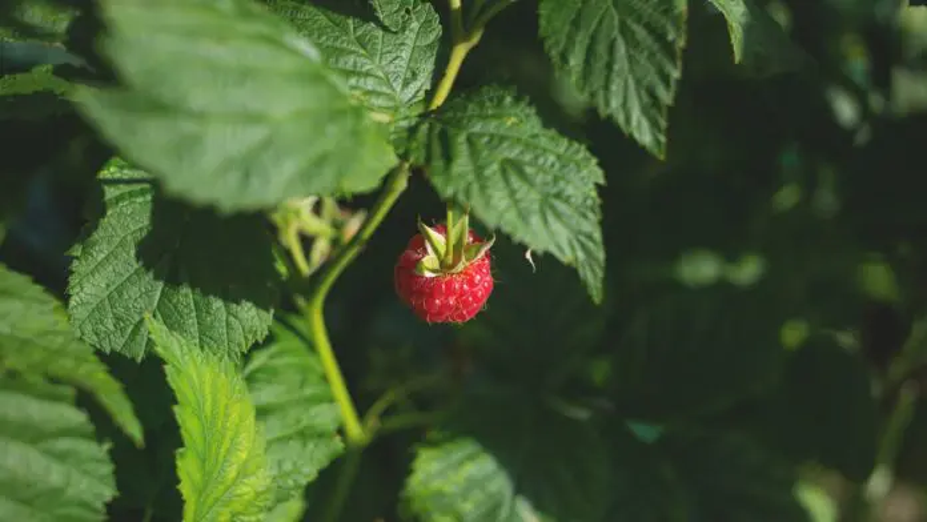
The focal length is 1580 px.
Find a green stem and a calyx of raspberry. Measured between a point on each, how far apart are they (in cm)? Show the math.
Green stem: at (322, 293), depth ≈ 31.7 cm
Calyx of raspberry: at (450, 248), depth ≈ 29.9 cm
Difference in the image plane ≈ 2.7 cm
Depth difference = 31.7 − 29.9 = 1.8 cm
Total distance = √(difference in the image plane² + depth difference²) = √(2.7² + 1.8²) = 3.2 cm
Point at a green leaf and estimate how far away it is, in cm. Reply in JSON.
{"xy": [517, 176], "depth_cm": 27.4}
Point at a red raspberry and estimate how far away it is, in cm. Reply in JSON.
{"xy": [442, 285], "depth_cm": 29.8}
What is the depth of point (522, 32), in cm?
40.2
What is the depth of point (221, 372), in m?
0.295
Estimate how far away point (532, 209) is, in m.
0.270
